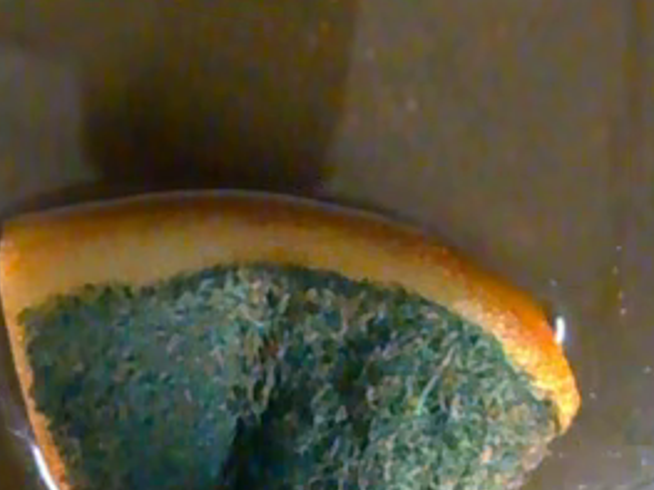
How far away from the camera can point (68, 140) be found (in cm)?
8.3

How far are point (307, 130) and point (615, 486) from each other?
0.061m

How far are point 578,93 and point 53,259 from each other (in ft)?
0.189

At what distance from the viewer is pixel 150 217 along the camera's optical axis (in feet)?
0.247

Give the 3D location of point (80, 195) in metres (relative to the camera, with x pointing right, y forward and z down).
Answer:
(-0.026, 0.084, -0.005)

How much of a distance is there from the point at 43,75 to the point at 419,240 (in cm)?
4.1

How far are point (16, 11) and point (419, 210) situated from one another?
4.5 cm

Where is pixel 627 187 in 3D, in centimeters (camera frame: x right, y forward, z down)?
(3.4, 9.4, -0.6)

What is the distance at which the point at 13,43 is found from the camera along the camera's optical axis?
0.262 ft

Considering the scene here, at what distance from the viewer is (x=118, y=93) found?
0.270ft

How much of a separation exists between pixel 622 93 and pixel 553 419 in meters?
0.036

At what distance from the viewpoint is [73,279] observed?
74 mm

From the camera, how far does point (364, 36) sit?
85 millimetres

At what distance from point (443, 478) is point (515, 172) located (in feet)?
0.114

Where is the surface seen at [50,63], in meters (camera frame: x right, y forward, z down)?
(-0.028, 0.081, -0.018)

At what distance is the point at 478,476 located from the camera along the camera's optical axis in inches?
3.05

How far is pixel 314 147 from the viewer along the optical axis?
0.084 m

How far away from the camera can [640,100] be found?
0.092m
